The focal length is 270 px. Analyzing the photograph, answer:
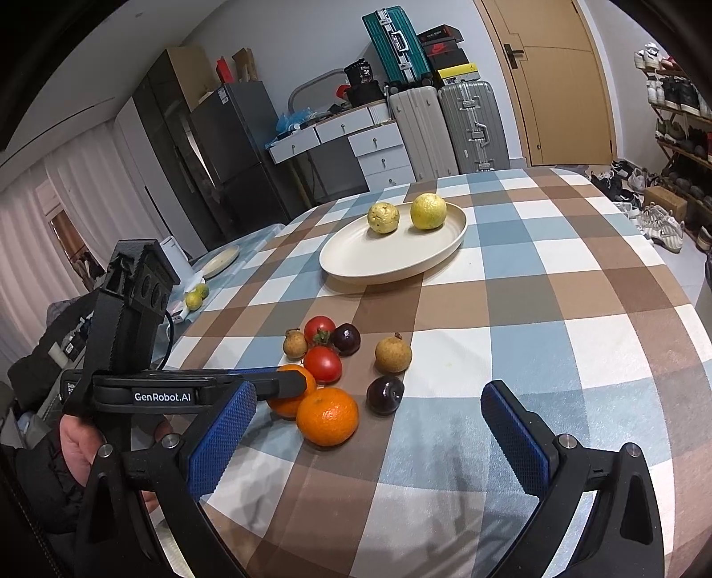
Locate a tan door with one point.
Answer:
(563,85)

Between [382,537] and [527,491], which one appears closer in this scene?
[527,491]

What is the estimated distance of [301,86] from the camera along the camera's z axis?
167.1cm

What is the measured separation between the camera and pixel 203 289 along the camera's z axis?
2.458 feet

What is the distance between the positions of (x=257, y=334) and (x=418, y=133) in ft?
5.469

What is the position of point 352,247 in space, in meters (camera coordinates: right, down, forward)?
(-0.024, -0.089, 0.394)

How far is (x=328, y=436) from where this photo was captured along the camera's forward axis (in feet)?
0.513

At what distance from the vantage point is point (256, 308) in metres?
0.368

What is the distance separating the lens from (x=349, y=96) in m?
1.445

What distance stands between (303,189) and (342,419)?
2306 millimetres

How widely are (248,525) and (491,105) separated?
1.898 m

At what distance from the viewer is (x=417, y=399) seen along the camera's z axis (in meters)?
0.181

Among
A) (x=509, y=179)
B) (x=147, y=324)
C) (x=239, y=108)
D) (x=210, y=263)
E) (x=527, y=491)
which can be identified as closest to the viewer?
(x=527, y=491)

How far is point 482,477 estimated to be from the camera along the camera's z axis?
12.4 cm

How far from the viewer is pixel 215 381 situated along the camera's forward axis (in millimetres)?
131

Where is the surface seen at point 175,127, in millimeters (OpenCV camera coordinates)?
(-1868, -1745, 1686)

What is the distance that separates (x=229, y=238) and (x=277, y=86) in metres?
1.610

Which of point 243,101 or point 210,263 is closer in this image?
point 210,263
